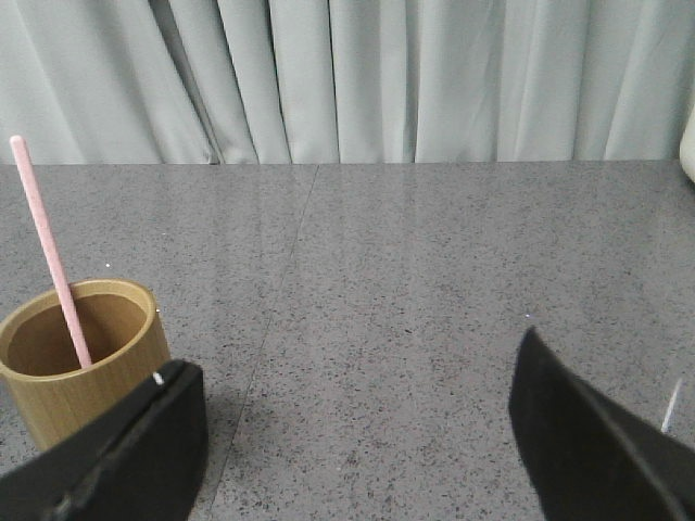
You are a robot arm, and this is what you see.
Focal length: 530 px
* **the bamboo cylinder located at [76, 375] lateral side:** left
* **the bamboo cylinder located at [76, 375] camera distance:** 25.7 cm
